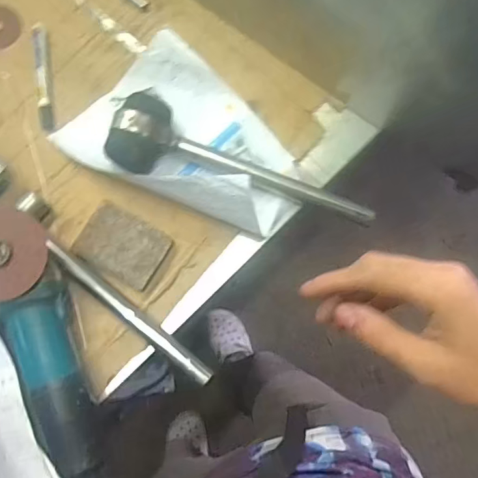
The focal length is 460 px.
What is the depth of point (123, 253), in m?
0.546
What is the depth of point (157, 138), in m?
0.557
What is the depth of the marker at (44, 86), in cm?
58.7
